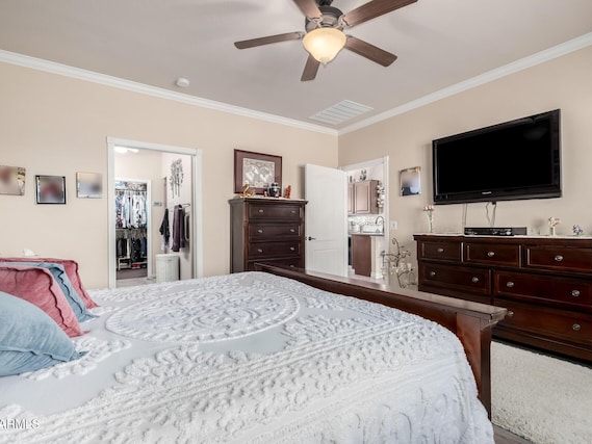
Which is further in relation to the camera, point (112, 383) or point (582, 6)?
point (582, 6)

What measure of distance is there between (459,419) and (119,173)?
701 cm

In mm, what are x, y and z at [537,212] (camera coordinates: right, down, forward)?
(2299, -90, 3009)

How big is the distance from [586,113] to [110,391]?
379cm

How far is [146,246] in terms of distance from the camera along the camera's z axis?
6857 mm

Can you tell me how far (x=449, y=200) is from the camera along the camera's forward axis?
364cm

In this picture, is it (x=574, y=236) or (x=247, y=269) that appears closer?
(x=574, y=236)

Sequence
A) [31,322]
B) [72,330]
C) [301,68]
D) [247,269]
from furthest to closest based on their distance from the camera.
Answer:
1. [247,269]
2. [301,68]
3. [72,330]
4. [31,322]

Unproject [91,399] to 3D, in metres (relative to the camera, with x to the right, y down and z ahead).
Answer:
(-0.48, 0.42, 0.75)

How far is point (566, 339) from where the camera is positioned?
248 cm

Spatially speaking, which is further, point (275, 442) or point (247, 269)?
point (247, 269)

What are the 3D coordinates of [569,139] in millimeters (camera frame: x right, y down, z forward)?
(2445, -735, 2820)

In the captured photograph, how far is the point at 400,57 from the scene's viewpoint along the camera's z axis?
3007 millimetres

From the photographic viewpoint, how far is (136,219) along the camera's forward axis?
6933mm

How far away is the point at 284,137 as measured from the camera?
15.7ft

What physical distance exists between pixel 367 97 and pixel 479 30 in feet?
4.77

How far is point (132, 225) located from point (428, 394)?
711cm

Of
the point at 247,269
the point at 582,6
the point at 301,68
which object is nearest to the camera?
the point at 582,6

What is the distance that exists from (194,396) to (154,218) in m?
6.46

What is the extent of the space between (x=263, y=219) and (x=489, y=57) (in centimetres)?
290

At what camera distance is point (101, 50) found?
290cm

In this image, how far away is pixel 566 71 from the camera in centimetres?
284

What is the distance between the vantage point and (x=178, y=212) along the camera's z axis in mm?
5224
